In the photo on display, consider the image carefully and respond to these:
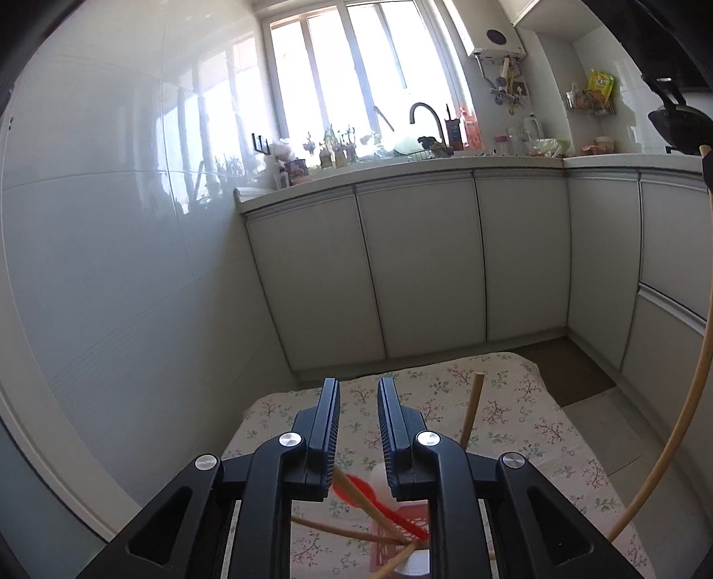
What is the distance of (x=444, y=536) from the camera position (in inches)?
1.61

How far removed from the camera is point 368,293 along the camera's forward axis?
0.98 m

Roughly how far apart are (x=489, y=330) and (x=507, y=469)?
1.06 metres

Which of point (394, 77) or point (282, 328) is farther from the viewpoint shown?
point (394, 77)

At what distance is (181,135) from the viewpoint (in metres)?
0.58

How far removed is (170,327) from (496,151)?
1.60m

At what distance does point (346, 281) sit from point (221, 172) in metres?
0.58

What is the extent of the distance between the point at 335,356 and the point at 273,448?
3.376 feet

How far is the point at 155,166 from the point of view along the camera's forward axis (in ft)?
1.60

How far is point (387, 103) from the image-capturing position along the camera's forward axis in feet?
4.46

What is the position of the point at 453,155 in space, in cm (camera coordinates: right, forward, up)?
(45.6, 117.5, 64.9)

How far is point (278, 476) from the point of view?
62 mm

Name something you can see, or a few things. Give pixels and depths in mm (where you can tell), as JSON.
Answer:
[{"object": "pink utensil basket", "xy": [391, 550]}, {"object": "sink tap", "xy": [436, 118], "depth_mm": 1113}, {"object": "red spoon", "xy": [384, 510]}, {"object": "floral tablecloth", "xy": [517, 404], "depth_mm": 400}]

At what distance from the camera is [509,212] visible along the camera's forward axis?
85.3 cm

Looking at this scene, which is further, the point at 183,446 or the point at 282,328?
the point at 282,328

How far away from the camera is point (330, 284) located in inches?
38.76

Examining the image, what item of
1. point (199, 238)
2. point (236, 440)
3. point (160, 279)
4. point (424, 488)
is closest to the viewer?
point (424, 488)

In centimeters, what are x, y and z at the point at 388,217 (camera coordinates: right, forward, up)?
(10.6, 89.8, 23.8)
